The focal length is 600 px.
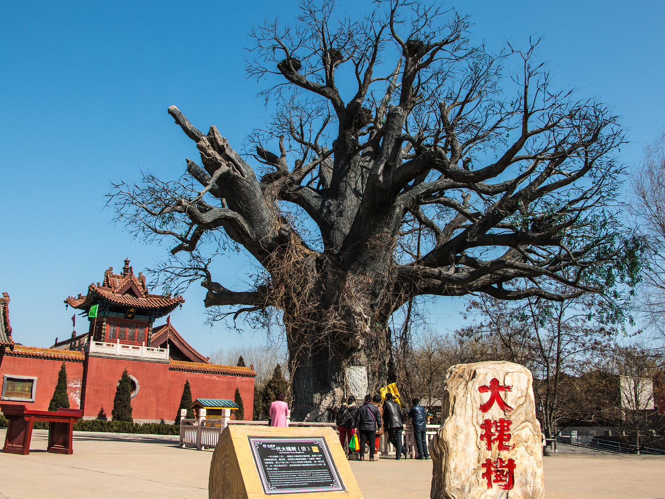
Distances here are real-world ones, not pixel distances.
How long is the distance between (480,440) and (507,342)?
1583cm

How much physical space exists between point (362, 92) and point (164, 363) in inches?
877

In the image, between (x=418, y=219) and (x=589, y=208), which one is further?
(x=418, y=219)

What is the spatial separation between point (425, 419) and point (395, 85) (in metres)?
8.13

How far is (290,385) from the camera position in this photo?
13134 mm

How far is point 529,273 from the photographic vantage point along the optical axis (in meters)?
13.2

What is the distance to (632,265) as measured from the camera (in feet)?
41.2

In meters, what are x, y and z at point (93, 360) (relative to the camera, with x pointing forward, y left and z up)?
(29.34, 11.79, -5.47)

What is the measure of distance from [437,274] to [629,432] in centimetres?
1380

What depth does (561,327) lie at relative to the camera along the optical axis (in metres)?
19.3

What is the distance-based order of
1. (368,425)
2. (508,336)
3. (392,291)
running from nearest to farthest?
(368,425), (392,291), (508,336)

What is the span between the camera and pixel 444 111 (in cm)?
1363

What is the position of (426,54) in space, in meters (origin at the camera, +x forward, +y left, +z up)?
(13.61, -2.13, 4.42)

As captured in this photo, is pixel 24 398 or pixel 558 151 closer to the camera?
pixel 558 151

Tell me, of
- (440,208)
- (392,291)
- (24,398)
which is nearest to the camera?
(392,291)

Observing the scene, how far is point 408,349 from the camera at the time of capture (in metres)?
14.7

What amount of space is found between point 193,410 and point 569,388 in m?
17.3

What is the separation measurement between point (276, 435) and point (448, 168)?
8534 millimetres

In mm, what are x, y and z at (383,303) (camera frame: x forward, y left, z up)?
(13172, -1134, -1192)

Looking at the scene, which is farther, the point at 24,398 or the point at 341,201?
the point at 24,398

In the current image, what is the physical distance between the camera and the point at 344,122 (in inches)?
553

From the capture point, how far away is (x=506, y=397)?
515cm

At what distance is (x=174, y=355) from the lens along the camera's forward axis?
37648 mm
